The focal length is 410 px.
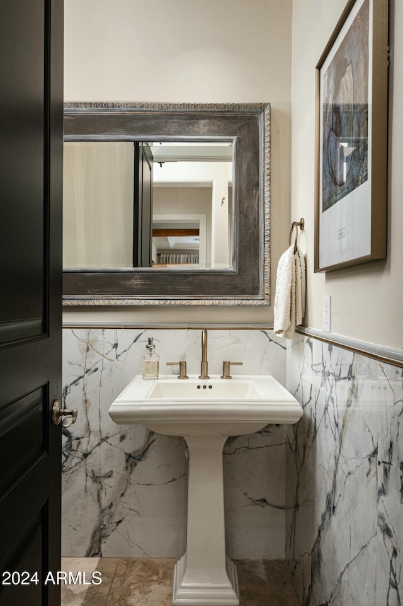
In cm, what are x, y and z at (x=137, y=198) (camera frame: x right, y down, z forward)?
(-29, -48, 186)

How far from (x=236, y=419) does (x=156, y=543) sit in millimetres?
901

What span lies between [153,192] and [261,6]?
975mm

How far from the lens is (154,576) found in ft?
5.61

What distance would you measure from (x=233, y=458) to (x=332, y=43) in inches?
64.5

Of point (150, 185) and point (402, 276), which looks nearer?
point (402, 276)

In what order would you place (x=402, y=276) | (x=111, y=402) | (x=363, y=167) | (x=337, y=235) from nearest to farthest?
(x=402, y=276)
(x=363, y=167)
(x=337, y=235)
(x=111, y=402)

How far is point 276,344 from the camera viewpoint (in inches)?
73.5

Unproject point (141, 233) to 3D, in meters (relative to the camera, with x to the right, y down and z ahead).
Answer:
(-0.27, -0.31, 1.85)

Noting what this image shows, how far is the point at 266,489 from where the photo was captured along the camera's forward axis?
1854 mm

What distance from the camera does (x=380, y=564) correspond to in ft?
2.95

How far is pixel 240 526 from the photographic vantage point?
1.85m

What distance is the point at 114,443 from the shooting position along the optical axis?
1.86 m

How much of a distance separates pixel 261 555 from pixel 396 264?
157 centimetres

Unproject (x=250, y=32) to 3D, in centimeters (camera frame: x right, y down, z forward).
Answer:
(22, -123, 186)

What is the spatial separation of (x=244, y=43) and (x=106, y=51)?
63 cm

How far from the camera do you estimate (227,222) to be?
1857 millimetres

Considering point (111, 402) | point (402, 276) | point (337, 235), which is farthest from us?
point (111, 402)

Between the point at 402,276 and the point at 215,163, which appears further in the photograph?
the point at 215,163

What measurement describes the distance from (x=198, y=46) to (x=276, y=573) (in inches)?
92.3

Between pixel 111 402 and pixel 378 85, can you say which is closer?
pixel 378 85

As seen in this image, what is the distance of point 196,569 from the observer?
1.57m

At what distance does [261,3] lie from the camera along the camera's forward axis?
186cm
